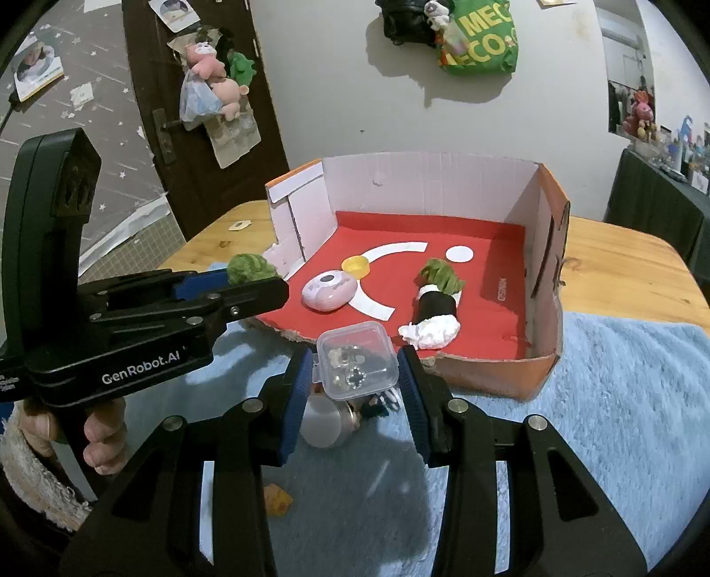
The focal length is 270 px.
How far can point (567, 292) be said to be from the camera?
22.4 cm

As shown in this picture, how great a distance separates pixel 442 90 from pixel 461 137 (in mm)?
236

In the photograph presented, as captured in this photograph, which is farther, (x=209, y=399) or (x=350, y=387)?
(x=209, y=399)

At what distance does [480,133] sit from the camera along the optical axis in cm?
99.8

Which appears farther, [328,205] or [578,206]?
[578,206]

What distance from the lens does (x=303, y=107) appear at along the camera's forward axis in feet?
4.215

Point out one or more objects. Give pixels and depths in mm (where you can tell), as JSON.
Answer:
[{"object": "small clear plastic case", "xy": [357, 360]}, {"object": "orange scrap", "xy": [278, 499], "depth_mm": 122}]

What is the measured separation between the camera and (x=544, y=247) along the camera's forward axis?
0.652ft

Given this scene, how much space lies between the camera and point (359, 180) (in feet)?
1.116

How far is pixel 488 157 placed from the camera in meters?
0.248

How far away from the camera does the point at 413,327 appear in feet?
0.658

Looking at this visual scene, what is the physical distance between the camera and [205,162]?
106.5 centimetres

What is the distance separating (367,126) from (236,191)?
749 mm

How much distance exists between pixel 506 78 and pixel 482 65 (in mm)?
169

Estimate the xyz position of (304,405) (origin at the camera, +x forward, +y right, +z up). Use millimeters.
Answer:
(91, -17, -44)

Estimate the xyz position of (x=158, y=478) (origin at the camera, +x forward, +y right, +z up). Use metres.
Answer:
(0.041, -0.048, -0.048)

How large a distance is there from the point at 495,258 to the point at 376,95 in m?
1.198

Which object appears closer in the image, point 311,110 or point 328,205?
point 328,205
